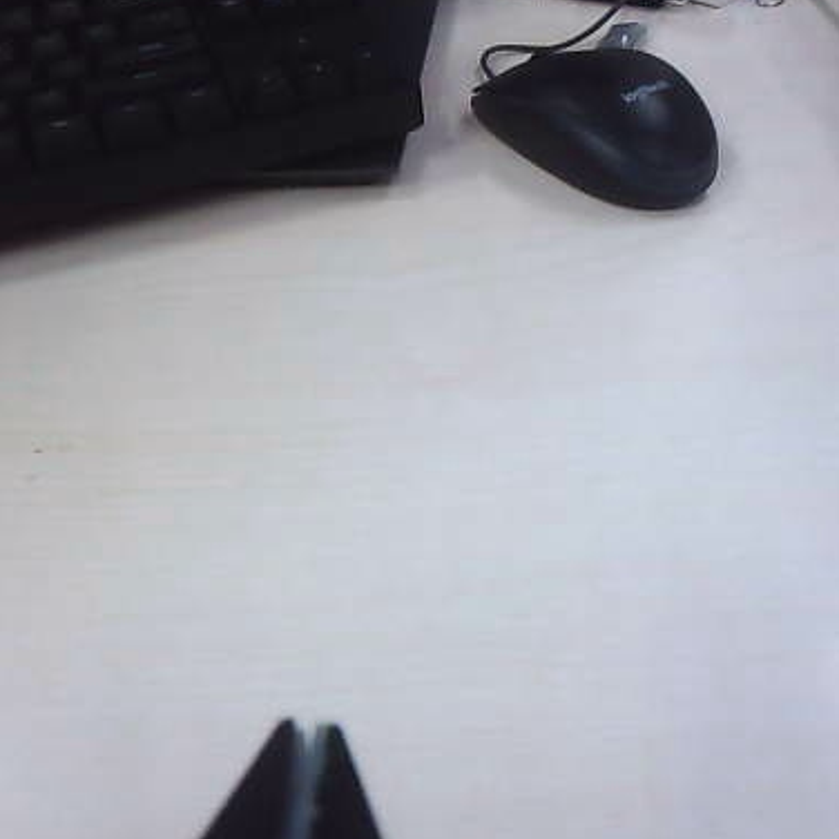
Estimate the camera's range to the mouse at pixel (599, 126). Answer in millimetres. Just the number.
361

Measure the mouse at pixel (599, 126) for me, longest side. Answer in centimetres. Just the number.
9

